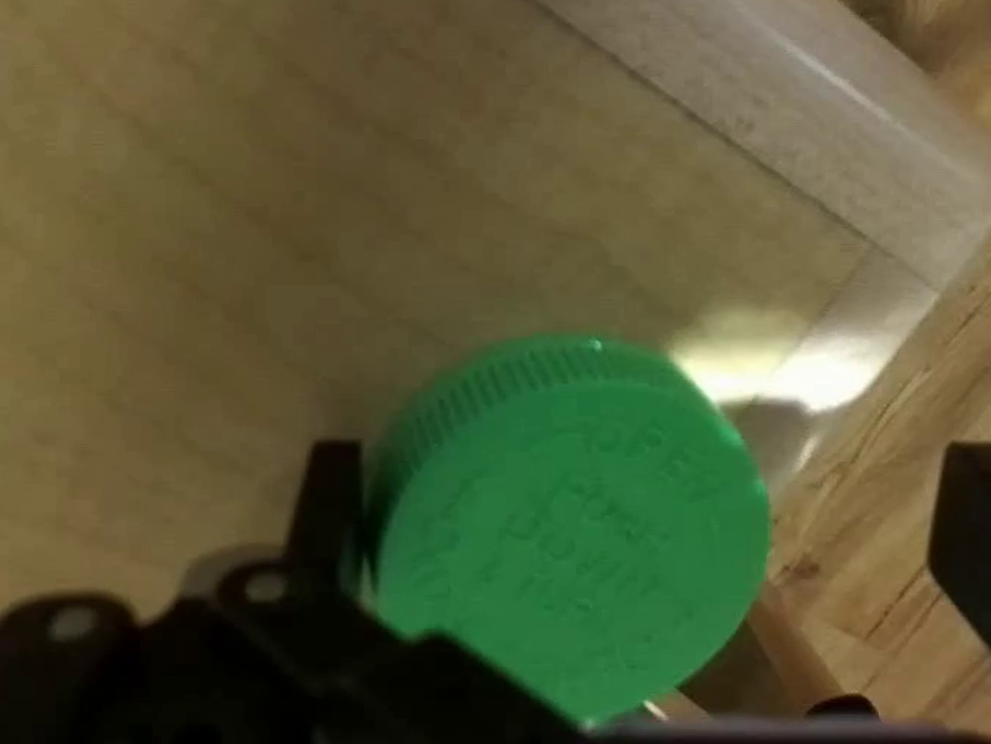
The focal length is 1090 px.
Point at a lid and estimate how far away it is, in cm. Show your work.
Pixel: (576, 533)
Edge pixels: (391, 423), (750, 604)
Apparent span = √((750 − 391)² + (604 − 423)²) = 402 px
Actual span ≈ 5.7 cm
Depth = focal length × actual span ÷ apparent span = 1090 × 5.7 ÷ 402 = 15.5 cm
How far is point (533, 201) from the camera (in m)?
0.152
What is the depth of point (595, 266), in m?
0.158
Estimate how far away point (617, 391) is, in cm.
14.1
